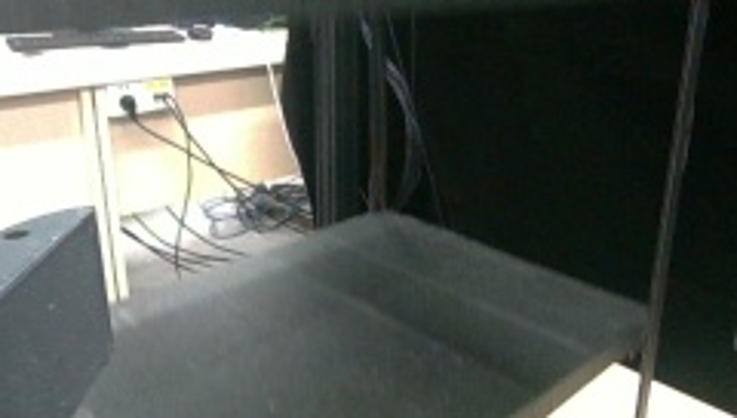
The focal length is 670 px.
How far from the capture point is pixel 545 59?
119.6cm

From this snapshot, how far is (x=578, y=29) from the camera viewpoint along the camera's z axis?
1143 mm

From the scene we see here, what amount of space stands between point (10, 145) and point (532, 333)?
1479 millimetres

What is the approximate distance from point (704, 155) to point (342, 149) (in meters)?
0.838

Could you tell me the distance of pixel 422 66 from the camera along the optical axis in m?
1.420

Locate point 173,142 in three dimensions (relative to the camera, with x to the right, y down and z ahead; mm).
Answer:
(-512, -175, 1745)

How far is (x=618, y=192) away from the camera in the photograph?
1.139 m

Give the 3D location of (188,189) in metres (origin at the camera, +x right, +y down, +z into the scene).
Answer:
(-0.487, -0.056, 1.808)

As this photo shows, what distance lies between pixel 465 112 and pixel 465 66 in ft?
0.304

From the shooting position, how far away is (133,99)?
5.337 ft

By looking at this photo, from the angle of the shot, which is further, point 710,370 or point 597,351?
point 710,370

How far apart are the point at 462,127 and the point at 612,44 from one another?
0.360 meters

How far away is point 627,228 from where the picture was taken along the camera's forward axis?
1.137 m

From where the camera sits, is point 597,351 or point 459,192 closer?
point 597,351

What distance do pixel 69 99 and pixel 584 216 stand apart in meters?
1.166

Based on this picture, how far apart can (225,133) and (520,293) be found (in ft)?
5.278

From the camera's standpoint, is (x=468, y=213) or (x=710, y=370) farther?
(x=468, y=213)

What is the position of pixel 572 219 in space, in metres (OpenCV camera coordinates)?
(0.370, 0.019, 1.212)

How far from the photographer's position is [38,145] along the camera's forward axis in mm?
1519

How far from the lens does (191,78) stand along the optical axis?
1.741 m

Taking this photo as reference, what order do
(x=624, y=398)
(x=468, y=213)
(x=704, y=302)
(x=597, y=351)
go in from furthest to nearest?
(x=468, y=213)
(x=704, y=302)
(x=624, y=398)
(x=597, y=351)

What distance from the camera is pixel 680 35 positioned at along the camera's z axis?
1023mm

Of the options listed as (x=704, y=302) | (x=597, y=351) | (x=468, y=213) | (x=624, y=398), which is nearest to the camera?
(x=597, y=351)
